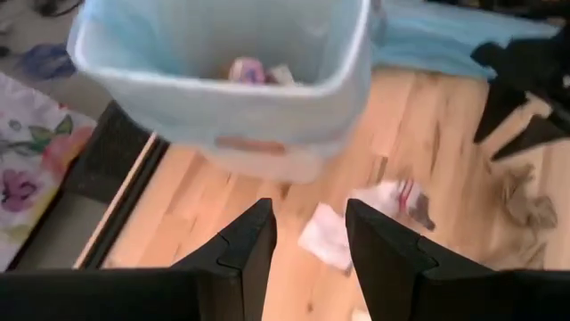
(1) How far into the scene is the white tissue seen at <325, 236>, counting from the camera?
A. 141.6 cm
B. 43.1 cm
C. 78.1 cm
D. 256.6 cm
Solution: B
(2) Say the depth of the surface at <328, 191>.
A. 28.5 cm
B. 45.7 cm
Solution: B
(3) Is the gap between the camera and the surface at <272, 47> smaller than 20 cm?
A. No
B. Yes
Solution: A
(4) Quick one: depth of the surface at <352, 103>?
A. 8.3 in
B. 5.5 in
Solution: A
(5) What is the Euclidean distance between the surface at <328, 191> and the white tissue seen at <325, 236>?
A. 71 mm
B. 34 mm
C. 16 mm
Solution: A
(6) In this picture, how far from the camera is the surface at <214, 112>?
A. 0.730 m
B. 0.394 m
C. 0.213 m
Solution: C
